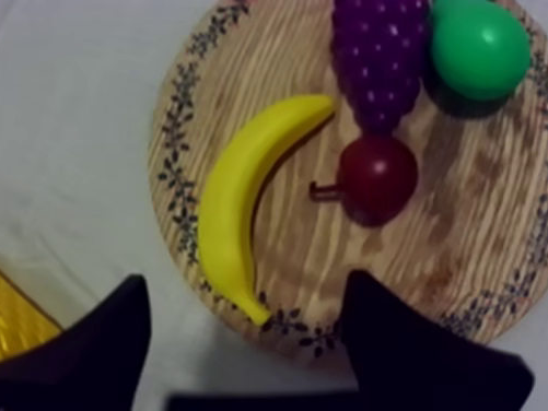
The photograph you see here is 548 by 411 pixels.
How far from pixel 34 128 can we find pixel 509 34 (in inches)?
16.65

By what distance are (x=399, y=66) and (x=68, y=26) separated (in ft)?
1.138

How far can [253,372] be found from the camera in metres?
0.288

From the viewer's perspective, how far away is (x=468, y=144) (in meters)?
0.275

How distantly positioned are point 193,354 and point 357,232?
0.151 metres

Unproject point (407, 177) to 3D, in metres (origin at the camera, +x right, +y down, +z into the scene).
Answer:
(0.081, -0.017, 0.247)

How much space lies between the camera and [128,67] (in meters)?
0.357

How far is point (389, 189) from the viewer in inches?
9.69

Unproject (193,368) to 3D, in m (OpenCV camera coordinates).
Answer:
(-0.060, 0.124, 0.299)

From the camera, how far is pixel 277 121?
0.907 ft

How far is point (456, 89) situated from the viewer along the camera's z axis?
25.8cm

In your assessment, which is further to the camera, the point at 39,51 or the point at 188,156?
the point at 39,51

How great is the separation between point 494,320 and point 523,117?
0.142 metres

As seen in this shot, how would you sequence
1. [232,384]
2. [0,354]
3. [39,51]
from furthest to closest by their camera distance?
[39,51]
[232,384]
[0,354]

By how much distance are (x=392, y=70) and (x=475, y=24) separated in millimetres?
64

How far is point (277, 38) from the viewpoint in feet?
1.057

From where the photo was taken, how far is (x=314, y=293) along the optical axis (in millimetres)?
283

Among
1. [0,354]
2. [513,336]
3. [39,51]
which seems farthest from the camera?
[39,51]

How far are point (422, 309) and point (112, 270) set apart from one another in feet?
0.794

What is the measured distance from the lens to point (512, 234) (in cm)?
25.4

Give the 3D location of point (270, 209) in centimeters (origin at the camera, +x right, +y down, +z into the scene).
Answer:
(-0.2, 0.3, 30.3)

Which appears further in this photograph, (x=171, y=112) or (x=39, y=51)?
(x=39, y=51)
